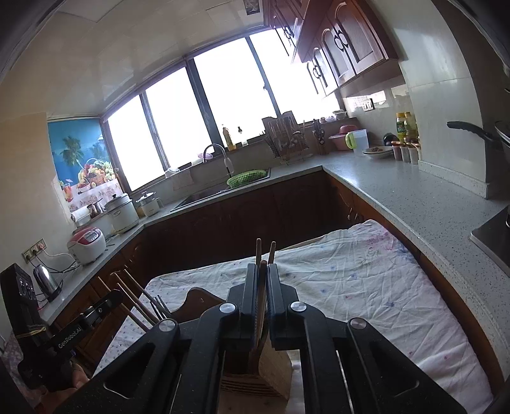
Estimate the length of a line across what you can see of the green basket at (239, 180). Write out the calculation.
Real size ~ 29.0 cm
Edge pixels: (227, 184), (266, 171)
Apparent size = sqrt((266 - 227)**2 + (184 - 171)**2) = 41 px
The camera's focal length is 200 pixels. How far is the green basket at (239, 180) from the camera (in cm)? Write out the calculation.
Depth = focal length * real size / apparent size = 200 * 29.0 / 41 = 141.5 cm
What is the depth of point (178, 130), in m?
1.802
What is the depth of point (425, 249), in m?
0.280
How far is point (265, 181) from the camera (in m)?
1.218
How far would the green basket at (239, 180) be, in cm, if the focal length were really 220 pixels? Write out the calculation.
Depth = focal length * real size / apparent size = 220 * 29.0 / 41 = 155.6 cm
